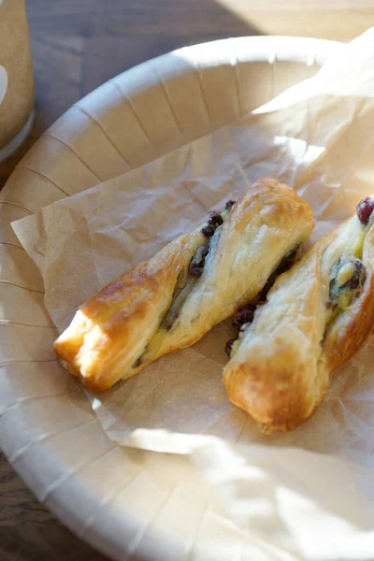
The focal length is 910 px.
> need width of the baked pastry seen at 185,287
a: 36mm
b: 70mm
a
> What is the maximum extent of the baked pastry seen at 185,287?
a: 115mm
b: 27mm
c: 56mm
a
> Estimate depth: the baked pastry seen at 185,287.
a: 371mm
b: 180mm
c: 88mm
d: 43mm
a
